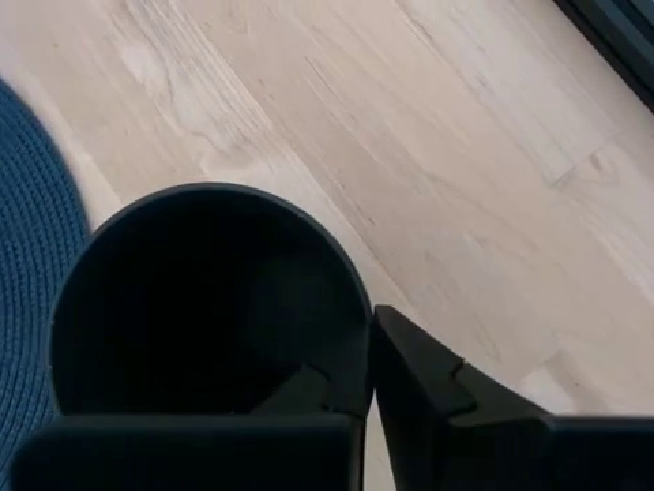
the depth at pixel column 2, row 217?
0.250 meters
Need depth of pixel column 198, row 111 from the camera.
0.250 meters
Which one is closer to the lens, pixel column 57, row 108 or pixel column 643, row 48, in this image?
pixel column 643, row 48
